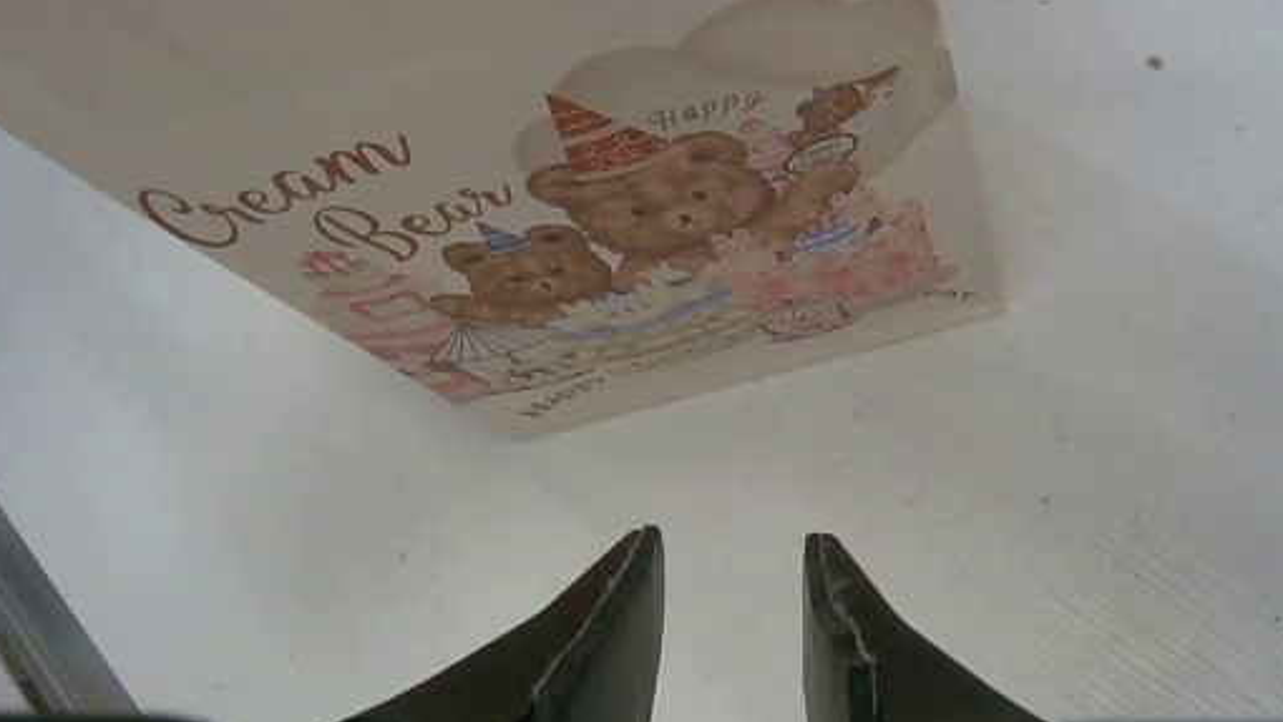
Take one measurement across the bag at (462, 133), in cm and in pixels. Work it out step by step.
Actual span ≈ 22.5 cm
Edge pixels: (11, 133), (964, 133)
Apparent span = 964 - 11 = 953 px
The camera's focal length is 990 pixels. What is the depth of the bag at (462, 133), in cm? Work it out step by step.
Distance = focal length · actual span / apparent span = 990 · 22.5 / 953 = 23.4 cm
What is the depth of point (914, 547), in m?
0.357
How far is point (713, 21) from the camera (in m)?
0.204
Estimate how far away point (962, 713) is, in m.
0.082
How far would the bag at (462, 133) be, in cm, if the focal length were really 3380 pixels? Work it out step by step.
Distance = focal length · actual span / apparent span = 3380 · 22.5 / 953 = 79.8 cm
